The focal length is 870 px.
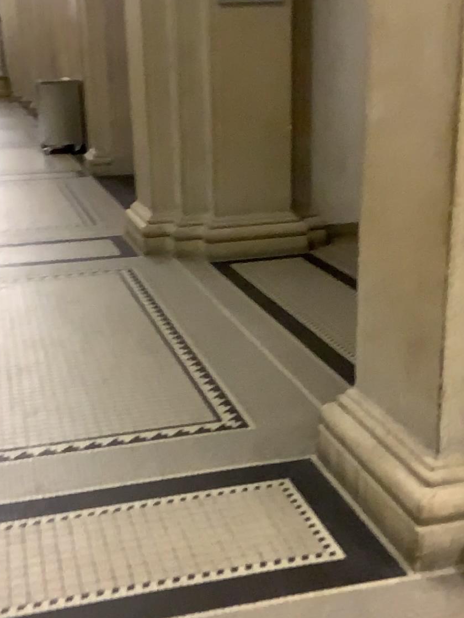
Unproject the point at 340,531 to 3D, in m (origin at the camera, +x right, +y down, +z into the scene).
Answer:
(0.31, 0.64, 2.48)

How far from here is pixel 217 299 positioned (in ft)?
15.7

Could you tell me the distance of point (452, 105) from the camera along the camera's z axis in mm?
2097

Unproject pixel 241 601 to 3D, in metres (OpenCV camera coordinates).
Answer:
(0.02, 0.74, 2.17)

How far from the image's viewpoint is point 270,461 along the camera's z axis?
2932 mm

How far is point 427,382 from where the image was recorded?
2.35 m

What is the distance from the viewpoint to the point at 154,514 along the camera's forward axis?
8.58 feet

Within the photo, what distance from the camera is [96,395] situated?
3.55 metres

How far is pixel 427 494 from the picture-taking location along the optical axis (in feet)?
7.34

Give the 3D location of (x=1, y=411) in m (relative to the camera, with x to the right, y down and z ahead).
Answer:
(-0.91, 0.40, 3.40)

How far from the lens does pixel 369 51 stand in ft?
7.41

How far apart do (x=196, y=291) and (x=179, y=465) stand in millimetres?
2112

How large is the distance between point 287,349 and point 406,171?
5.92 ft

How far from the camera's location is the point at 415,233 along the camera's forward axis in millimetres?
2293
